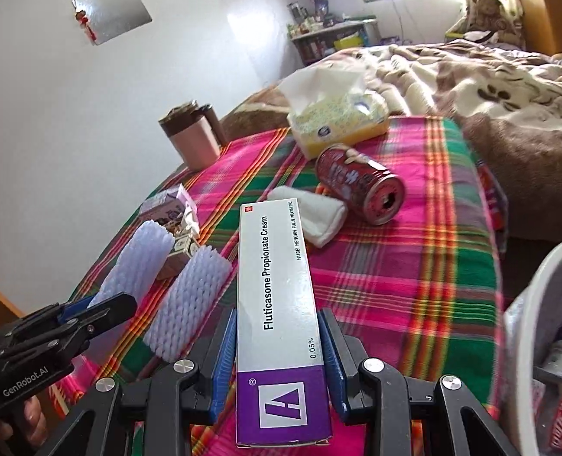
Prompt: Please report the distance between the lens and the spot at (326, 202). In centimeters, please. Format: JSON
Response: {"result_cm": 24.3}

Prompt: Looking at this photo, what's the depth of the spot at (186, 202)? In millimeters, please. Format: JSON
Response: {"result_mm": 349}

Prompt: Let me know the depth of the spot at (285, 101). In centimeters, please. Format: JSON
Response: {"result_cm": 73.2}

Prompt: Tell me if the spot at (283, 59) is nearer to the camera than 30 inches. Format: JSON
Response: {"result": false}

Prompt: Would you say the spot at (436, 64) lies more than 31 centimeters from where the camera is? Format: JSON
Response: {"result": true}

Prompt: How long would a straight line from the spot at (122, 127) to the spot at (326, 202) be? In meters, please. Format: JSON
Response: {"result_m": 1.302}

